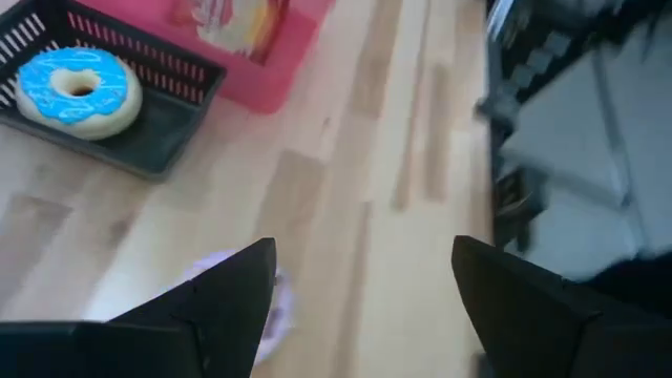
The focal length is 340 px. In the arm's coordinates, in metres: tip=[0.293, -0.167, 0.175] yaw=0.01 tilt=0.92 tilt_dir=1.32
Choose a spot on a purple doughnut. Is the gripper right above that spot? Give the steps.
Purple doughnut: at (281, 311)
Where the gripper would land: (282, 327)
Offset right in the picture ~ -0.002 m
Offset up in the picture ~ 0.010 m
Picture right, in the arm's axes = (cos(yaw), sin(yaw)) = (cos(0.01), sin(0.01)) = (1.000, 0.010)
Picture up, in the arm's axes = (-sin(yaw), cos(yaw)) = (-0.010, 1.000)
Move = offset right * picture right + offset up * picture up = -0.002 * (1.000, 0.010) + 0.010 * (-0.010, 1.000) = (-0.002, 0.010) m
Goal = tip + move = (0.293, -0.167) + (-0.002, 0.010) = (0.291, -0.157) m
Distance to move = sqrt((-0.002)**2 + 0.010**2) = 0.010 m
Lined up (within 0.02 m)? 0.010 < 0.02, so yes
